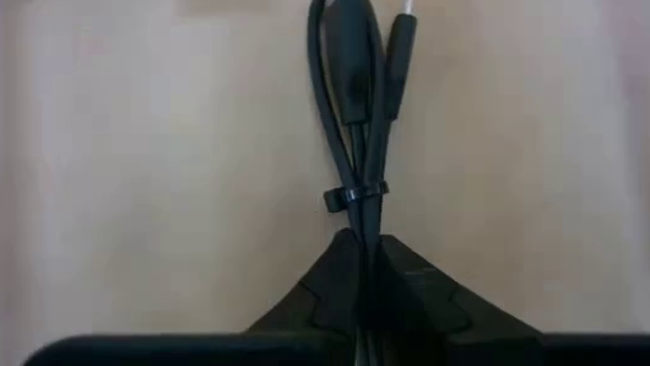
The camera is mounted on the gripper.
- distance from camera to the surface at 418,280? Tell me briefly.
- 7.5 centimeters.
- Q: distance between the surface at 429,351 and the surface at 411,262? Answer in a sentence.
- It's about 2.6 centimeters.
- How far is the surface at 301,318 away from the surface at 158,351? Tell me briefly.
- ~3.0 centimeters
